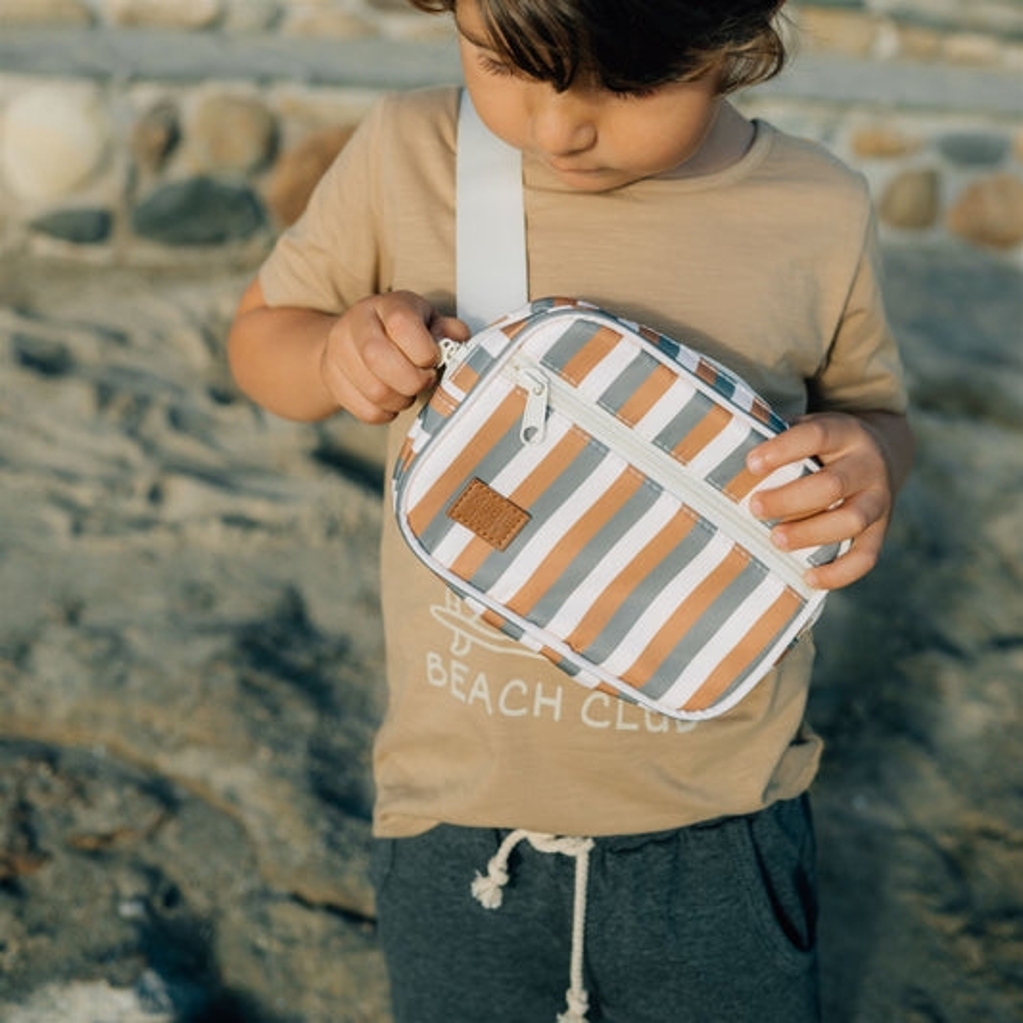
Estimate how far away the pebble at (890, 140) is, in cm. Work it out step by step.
Edge pixels: (850, 142), (921, 142)
Physical size ≈ 25.2 cm
Size in pixels = 921 - 850 = 71 px
Focal length ≈ 1090 px
Distance = focal length · physical size / size in pixels = 1090 · 25.2 / 71 = 386.9 cm
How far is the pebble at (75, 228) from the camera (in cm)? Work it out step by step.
Edge pixels: (29, 225), (111, 225)
Physical size ≈ 25.3 cm
Size in pixels = 111 - 29 = 82 px
Distance = focal length · physical size / size in pixels = 1090 · 25.3 / 82 = 336.3 cm
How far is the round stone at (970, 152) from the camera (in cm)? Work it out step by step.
Edge pixels: (937, 149), (1011, 149)
Physical size ≈ 26.4 cm
Size in pixels = 1011 - 937 = 74 px
Distance = focal length · physical size / size in pixels = 1090 · 26.4 / 74 = 388.9 cm
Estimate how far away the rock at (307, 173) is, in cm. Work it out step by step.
Edge pixels: (347, 125), (281, 228)
Physical size ≈ 38.9 cm
Size in pixels = √((347 - 281)² + (228 - 125)²) = 122 px
Distance = focal length · physical size / size in pixels = 1090 · 38.9 / 122 = 347.5 cm
